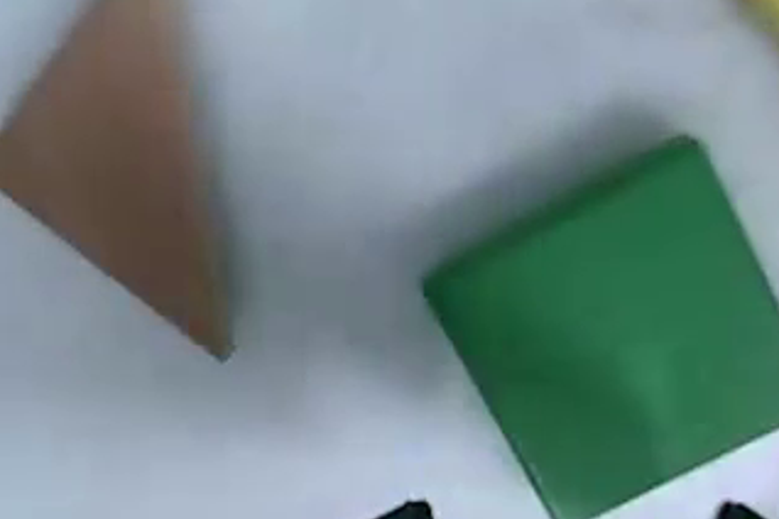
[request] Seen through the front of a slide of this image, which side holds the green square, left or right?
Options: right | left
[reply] right
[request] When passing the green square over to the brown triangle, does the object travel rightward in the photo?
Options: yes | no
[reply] no
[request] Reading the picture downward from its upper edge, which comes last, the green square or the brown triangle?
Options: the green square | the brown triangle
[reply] the green square
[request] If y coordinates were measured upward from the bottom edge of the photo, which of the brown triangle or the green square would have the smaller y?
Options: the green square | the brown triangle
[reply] the green square
